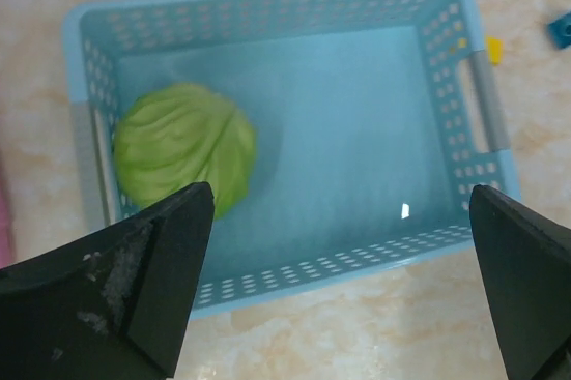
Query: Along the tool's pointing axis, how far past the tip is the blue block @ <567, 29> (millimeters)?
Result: 300 mm
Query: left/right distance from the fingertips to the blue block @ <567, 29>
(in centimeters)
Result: right 23.5 cm
